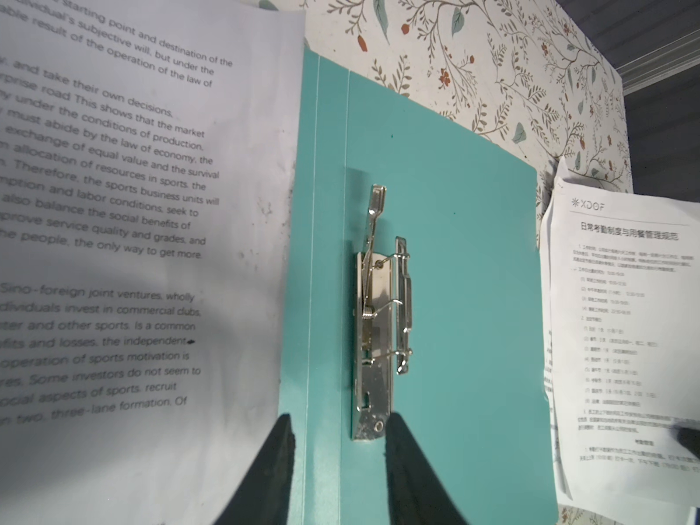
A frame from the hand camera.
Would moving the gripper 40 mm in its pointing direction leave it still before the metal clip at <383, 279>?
yes
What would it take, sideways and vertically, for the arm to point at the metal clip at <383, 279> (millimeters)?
right by 27, up by 5
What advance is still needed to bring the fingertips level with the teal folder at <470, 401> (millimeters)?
87
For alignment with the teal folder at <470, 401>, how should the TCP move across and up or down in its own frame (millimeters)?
right by 99, down by 94
